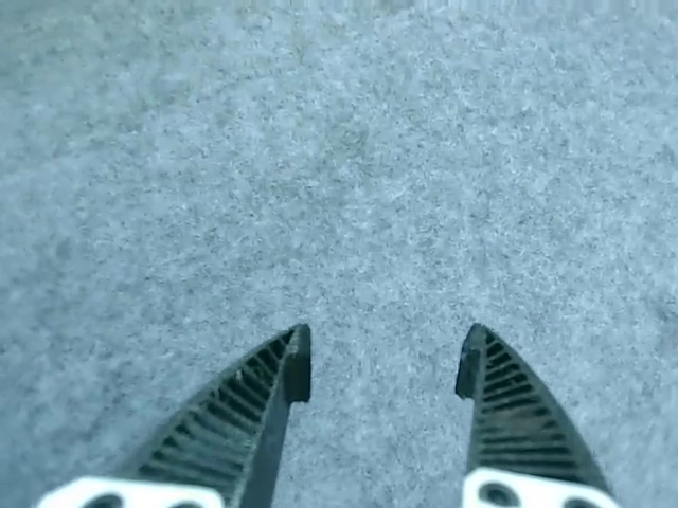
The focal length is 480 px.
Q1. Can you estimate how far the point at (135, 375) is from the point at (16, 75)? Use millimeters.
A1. Approximately 135 millimeters.

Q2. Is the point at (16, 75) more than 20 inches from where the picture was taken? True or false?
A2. False.

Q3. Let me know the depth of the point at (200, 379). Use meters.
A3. Approximately 0.158 meters.

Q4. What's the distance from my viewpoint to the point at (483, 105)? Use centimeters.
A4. Approximately 23.4 centimeters.

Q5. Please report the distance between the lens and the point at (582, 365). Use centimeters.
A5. Approximately 18.7 centimeters.

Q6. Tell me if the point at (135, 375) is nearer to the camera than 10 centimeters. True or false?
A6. False.

